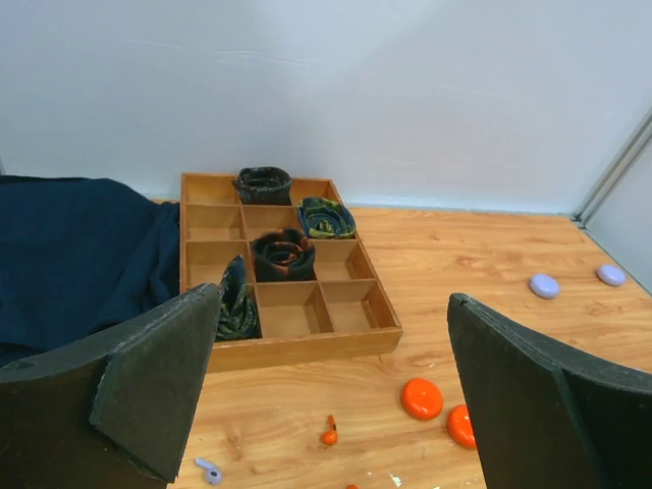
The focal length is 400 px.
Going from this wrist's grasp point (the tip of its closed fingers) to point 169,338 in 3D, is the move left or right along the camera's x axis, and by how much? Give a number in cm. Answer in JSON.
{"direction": "left", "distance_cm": 4.3}

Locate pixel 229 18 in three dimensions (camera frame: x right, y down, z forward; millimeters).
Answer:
(-141, -315, 541)

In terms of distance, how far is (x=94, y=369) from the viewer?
0.245 ft

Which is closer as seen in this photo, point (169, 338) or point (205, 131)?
point (169, 338)

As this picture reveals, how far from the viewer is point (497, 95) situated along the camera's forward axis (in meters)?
0.71

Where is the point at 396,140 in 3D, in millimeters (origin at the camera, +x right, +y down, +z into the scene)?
(118, -198, 728)

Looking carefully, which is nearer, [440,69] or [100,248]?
[100,248]

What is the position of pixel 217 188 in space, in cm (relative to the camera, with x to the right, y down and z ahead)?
(-19.3, -9.9, 66.8)

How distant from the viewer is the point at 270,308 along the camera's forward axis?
53.0 centimetres

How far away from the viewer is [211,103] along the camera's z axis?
0.61 metres

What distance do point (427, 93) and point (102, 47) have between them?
1.630 ft

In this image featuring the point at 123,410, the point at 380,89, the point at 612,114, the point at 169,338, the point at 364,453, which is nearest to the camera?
the point at 123,410

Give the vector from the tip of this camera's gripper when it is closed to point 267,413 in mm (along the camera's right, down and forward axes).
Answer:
(-69, 159, 277)

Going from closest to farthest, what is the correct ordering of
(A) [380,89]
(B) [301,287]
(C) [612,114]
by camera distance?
(B) [301,287] → (A) [380,89] → (C) [612,114]

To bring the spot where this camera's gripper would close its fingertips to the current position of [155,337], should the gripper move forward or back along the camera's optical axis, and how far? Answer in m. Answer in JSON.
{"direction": "back", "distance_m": 0.050}

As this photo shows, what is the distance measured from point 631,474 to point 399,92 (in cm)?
68.1

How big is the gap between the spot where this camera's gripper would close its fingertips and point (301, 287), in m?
0.38

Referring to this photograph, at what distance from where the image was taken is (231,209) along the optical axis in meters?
0.61

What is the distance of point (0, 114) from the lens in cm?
55.4

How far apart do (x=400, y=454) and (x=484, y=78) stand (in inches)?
24.01

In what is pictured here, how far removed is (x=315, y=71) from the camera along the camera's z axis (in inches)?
24.20

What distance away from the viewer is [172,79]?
0.57 meters

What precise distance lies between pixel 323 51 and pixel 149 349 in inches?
23.50

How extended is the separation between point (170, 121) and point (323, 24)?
273 millimetres

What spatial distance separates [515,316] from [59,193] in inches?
27.72

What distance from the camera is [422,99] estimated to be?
2.253 feet
